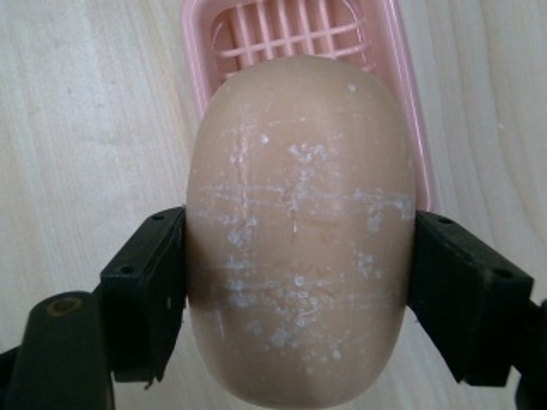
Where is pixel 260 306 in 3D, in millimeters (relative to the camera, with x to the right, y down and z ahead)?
(-3, 22, 79)

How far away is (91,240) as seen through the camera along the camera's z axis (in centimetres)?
17.6

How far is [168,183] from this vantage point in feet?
0.578

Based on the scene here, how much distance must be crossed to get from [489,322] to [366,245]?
0.026 meters

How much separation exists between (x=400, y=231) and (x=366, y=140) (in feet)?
0.072

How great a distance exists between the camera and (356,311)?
8.1cm

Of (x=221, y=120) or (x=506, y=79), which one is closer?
(x=221, y=120)

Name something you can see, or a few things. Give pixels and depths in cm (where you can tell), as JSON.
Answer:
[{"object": "soap", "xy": [301, 231], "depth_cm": 7.7}, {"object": "dish", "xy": [294, 29]}]

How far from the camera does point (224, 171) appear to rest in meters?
0.078

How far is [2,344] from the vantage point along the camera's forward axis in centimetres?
17.7

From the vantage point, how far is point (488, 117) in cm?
17.9

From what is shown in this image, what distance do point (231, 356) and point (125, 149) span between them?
0.125 meters

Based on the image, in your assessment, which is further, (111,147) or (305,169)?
(111,147)

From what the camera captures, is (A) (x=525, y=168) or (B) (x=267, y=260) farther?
(A) (x=525, y=168)

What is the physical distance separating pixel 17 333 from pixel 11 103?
0.113m

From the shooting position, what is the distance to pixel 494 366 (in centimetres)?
7.2

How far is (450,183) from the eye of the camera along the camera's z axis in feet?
0.592

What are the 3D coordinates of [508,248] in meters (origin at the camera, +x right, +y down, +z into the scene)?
(0.114, 0.021, 0.183)
